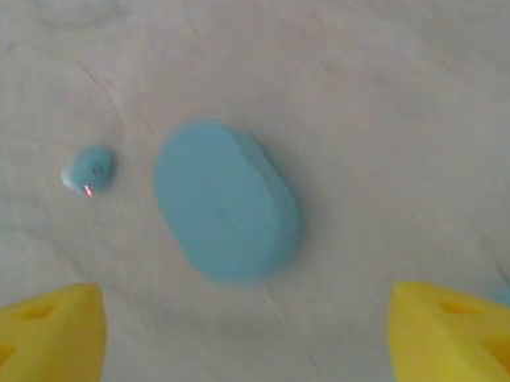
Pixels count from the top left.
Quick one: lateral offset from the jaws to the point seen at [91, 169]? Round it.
left by 0.06 m
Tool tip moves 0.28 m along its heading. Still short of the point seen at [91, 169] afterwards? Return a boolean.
false
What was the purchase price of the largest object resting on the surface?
The purchase price of that object cannot be determined from the photo.
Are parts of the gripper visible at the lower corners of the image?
Yes, parts of the gripper are visible in both lower corners.
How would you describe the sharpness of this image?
Soft and somewhat blurry.
